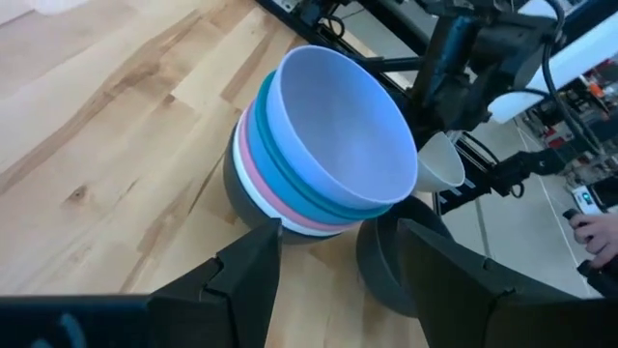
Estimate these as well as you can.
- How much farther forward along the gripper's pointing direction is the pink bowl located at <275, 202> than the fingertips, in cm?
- Approximately 12 cm
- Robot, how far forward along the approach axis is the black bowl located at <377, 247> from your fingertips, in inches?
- Approximately 7 in
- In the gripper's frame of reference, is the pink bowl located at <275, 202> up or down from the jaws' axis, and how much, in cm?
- Down by 4 cm
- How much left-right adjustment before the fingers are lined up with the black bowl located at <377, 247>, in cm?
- Right by 6 cm
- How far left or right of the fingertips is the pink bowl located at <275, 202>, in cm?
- Left by 4 cm
